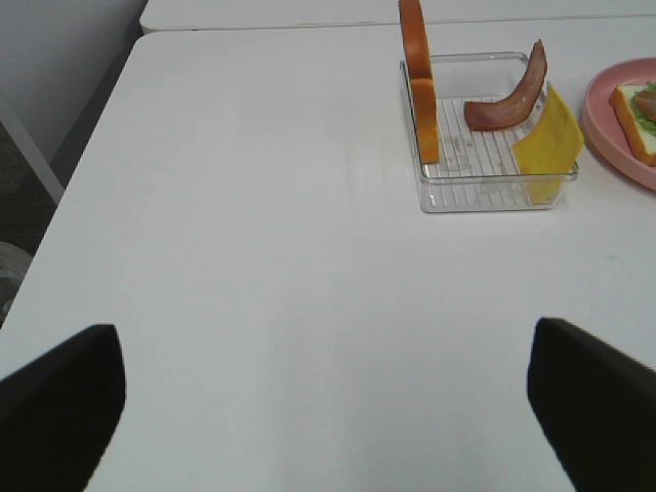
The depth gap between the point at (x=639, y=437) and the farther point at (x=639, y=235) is thirty-six centimetres.
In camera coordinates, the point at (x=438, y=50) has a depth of sixty-five centimetres.
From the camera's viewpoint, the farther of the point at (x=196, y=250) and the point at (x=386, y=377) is the point at (x=196, y=250).
